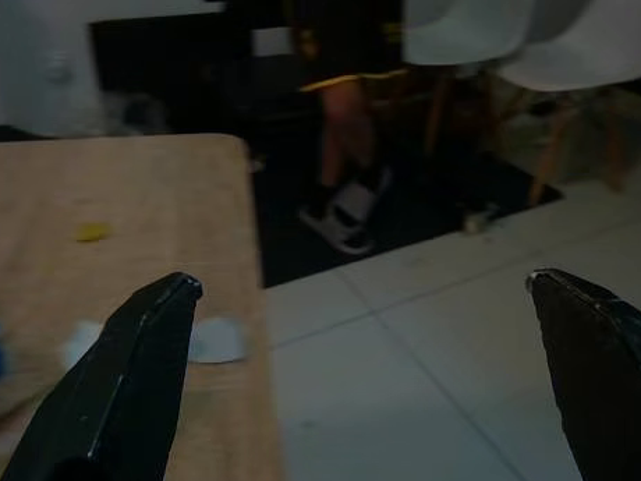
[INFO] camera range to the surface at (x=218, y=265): 37 cm
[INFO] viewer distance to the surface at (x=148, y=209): 42 cm
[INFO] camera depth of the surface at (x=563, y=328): 10 cm
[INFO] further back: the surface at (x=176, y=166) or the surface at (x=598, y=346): The surface at (x=176, y=166)
